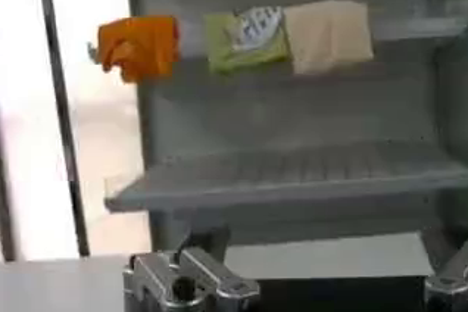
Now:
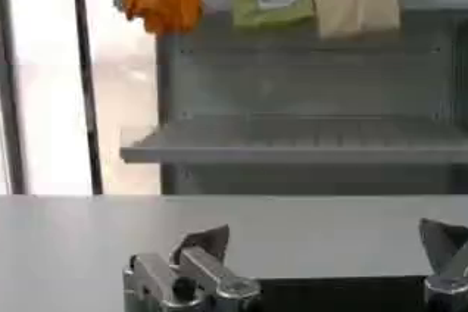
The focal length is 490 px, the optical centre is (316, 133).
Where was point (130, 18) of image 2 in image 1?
[106, 69]
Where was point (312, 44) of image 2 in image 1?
[290, 80]
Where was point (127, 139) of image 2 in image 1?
[111, 187]
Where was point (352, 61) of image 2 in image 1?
[332, 92]
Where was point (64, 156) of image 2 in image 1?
[51, 207]
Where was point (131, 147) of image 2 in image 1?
[116, 196]
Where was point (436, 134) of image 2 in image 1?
[419, 160]
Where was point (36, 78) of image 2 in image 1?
[19, 131]
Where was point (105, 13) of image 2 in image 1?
[85, 62]
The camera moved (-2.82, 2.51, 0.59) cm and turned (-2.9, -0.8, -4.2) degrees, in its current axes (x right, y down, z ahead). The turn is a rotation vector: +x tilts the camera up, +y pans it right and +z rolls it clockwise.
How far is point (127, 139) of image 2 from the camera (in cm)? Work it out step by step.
Same point in image 1: (111, 187)
Lens distortion: small
Corrected for the turn = (111, 187) rotated by (2.9, 0.8, 4.2) degrees = (117, 147)
Shift in x = 117 - 127 = -10 px
Pixels from centre = 117 - 316 = -199 px
Depth = (focal length * move right - pixels from centre * move ahead) / shift = (490 * (-2.82) - (-199) * 0.59) / (-10) = (-1381.8 - (-117.41)) / (-10) = -1264.39 / (-10) = 126.4 cm
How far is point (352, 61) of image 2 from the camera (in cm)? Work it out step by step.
Same point in image 1: (332, 92)
Lens distortion: small
Corrected for the turn = (332, 92) rotated by (2.9, 0.8, 4.2) degrees = (343, 68)
Shift in x = 343 - 352 = -9 px, too small to triangulate
Depth: about 150.8 cm
